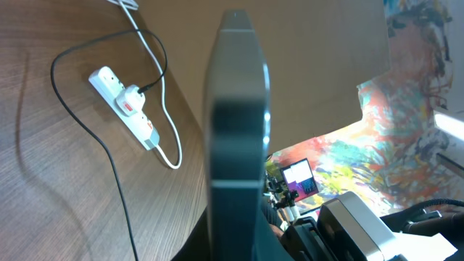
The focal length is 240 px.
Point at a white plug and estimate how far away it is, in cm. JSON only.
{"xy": [129, 98], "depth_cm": 47.2}
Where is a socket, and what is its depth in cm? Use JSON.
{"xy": [104, 80], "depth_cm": 45.8}
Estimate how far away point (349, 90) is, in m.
0.924
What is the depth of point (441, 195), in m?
2.911
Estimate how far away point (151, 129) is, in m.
0.565
